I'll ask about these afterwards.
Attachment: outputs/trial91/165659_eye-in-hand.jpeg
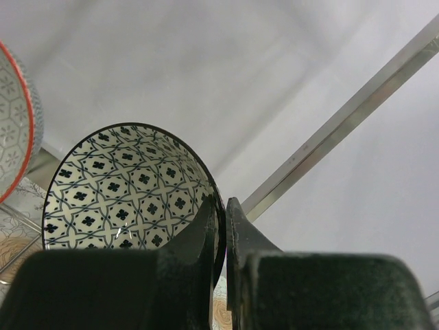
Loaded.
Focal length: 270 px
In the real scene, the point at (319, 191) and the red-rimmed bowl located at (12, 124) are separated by 31.8 cm, point to point.
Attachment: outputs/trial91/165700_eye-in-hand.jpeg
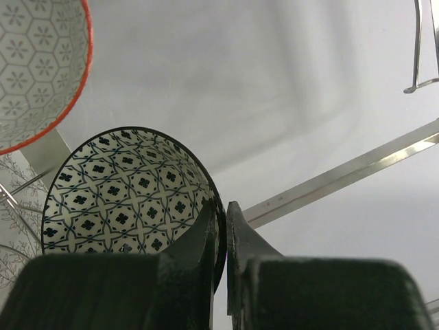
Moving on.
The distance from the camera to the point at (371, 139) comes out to 34.5 cm.
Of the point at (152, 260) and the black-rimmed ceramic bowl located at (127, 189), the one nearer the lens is the point at (152, 260).
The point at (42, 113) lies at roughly 13.9 cm from the camera.
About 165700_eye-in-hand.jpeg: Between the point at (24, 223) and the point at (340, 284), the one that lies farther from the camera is the point at (24, 223).
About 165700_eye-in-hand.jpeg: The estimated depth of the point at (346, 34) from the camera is 29.4 cm.
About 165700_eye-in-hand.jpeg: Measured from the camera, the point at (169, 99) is 30.3 cm away.
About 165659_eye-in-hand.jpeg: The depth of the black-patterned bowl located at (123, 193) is 17.2 cm.
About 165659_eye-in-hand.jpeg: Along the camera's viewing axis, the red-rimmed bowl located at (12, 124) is 16.7 cm out.
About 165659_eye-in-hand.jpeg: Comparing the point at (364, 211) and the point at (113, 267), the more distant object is the point at (364, 211).
